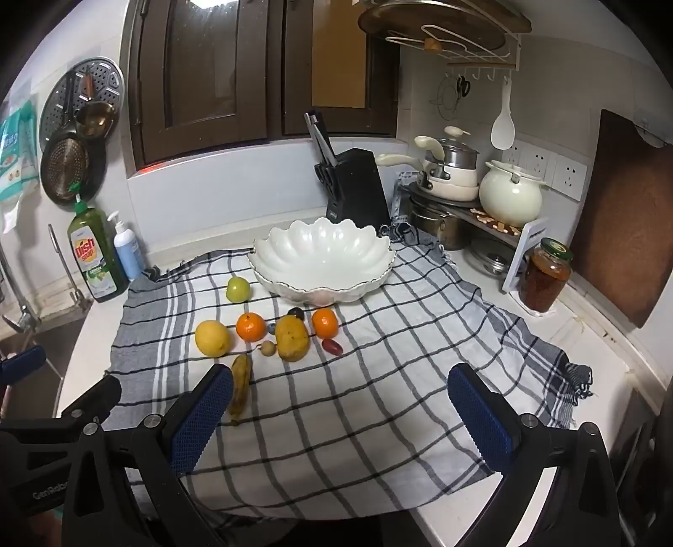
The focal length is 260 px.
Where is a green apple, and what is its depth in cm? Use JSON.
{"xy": [238, 289], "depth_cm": 44.3}
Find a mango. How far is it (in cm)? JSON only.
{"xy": [292, 338], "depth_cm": 36.0}
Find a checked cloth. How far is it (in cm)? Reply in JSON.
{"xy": [379, 379], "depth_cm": 34.3}
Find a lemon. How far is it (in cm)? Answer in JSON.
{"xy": [213, 338], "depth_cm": 33.7}
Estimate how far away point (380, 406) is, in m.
0.31
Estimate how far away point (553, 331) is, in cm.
40.6
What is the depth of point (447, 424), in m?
0.28
